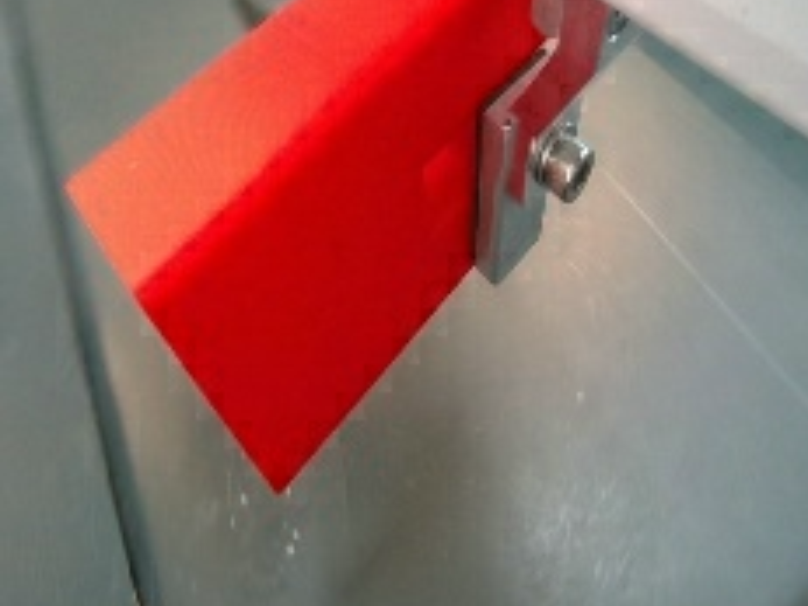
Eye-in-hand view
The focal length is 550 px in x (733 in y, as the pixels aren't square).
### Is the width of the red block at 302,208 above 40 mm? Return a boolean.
true

